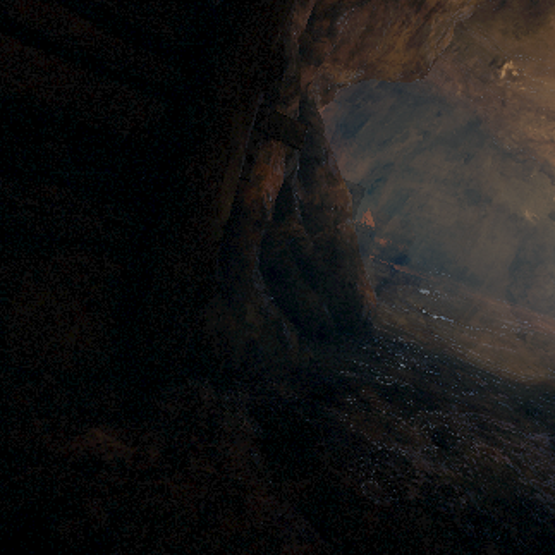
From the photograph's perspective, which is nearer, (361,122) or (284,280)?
(284,280)

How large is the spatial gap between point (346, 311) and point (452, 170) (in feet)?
44.9

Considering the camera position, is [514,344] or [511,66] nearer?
[514,344]

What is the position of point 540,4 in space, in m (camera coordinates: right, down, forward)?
(3.76, -3.89, 7.43)

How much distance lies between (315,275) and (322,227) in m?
0.78

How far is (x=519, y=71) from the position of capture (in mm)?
9354

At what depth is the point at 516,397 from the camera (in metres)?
5.41

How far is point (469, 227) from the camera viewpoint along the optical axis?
17.7 meters

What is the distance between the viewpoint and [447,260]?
1885 centimetres

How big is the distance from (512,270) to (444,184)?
4015 mm

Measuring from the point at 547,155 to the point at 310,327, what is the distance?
12475 millimetres

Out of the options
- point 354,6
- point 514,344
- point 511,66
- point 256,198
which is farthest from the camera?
point 511,66

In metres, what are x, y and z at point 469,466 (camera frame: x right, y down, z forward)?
(1.19, 1.16, 3.24)

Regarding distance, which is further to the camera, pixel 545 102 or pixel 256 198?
pixel 545 102

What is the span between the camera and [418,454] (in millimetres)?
3187

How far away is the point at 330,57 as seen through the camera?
7.03 m

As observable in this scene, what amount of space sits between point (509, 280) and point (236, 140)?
1710 centimetres

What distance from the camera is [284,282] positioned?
17.5ft

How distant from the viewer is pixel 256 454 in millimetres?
2871

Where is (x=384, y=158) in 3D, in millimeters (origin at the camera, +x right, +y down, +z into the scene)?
(3796, -4127, 18871)

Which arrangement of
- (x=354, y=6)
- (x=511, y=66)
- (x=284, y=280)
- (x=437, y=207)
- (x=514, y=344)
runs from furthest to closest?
(x=437, y=207) → (x=511, y=66) → (x=514, y=344) → (x=354, y=6) → (x=284, y=280)

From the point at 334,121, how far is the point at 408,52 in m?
10.3

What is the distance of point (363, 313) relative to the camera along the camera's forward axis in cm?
593
